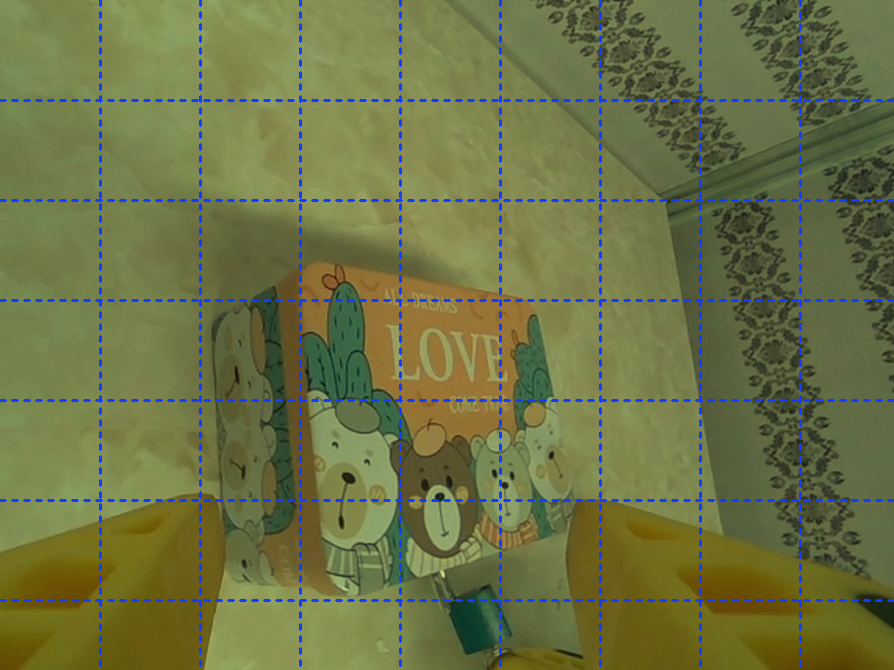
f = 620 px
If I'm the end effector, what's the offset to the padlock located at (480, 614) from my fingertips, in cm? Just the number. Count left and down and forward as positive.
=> (-4.3, +20.2, +13.9)
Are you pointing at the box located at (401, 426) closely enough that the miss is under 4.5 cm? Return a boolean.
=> false
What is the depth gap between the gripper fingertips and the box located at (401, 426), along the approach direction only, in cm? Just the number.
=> 14.1
